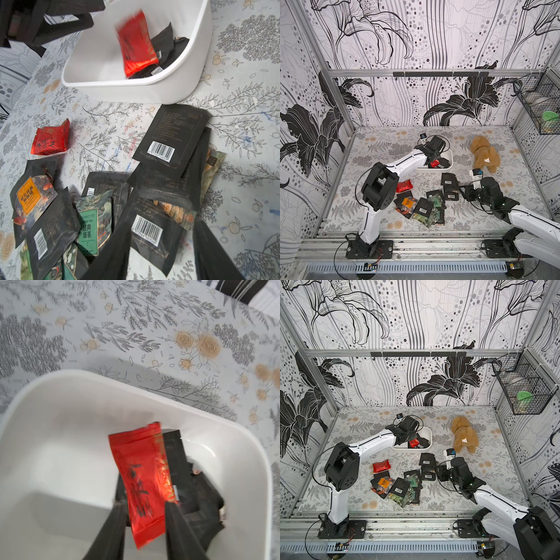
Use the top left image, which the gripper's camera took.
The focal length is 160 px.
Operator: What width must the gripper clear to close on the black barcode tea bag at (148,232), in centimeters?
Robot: approx. 4.8 cm
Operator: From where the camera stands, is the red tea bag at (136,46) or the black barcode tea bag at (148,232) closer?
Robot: the black barcode tea bag
